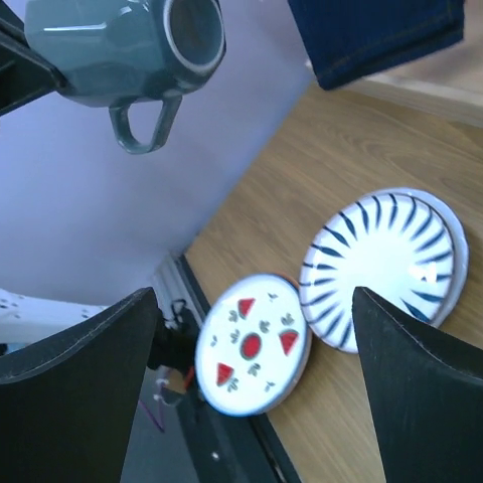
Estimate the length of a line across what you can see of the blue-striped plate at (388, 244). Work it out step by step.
Real size ~ 20.2 cm
Edges: (300, 293), (455, 243)
Apparent size = sqrt((455 - 300)**2 + (293 - 243)**2) = 163 px
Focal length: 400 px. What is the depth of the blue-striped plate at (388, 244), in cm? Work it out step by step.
Depth = focal length * real size / apparent size = 400 * 20.2 / 163 = 49.6 cm
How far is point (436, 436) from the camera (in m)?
0.075
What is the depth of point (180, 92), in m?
0.252
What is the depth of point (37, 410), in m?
0.073
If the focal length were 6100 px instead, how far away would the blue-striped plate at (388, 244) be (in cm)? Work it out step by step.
Depth = focal length * real size / apparent size = 6100 * 20.2 / 163 = 756.0 cm
